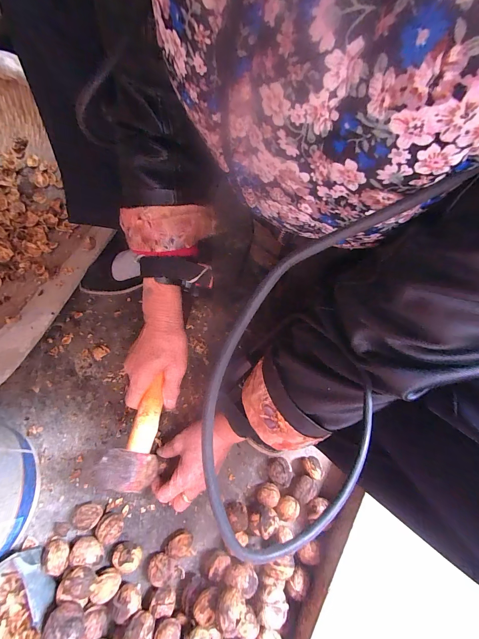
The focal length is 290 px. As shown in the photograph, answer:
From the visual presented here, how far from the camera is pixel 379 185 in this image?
11.2 cm

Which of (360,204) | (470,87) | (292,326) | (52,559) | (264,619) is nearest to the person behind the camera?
(470,87)

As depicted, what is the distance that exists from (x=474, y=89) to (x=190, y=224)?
0.260m

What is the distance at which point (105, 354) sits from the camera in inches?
18.25

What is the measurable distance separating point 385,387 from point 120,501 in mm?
369

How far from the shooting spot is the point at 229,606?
0.929 feet

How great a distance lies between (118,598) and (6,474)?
18.5 centimetres

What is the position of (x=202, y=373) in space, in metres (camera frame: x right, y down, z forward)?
(-0.058, 0.086, 0.459)

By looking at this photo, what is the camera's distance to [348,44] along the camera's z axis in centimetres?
8.3

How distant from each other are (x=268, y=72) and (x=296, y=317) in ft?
0.620

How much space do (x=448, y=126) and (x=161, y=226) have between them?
0.844 ft

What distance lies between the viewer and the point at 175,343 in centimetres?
33.0

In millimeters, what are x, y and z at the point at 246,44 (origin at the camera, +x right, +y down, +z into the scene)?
(2, -99, 104)

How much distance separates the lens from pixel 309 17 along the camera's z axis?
0.083 metres

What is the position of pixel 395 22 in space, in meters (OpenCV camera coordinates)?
(0.039, -0.075, 0.073)

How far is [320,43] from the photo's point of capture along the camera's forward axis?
0.085 meters

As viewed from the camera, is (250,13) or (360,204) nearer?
(250,13)

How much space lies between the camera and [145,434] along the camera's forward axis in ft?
1.052

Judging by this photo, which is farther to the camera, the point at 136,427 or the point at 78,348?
the point at 78,348

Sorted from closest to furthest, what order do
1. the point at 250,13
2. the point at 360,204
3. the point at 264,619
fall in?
the point at 250,13 → the point at 360,204 → the point at 264,619

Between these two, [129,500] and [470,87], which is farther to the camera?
[129,500]

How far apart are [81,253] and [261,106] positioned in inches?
19.12

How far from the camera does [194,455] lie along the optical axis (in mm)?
337
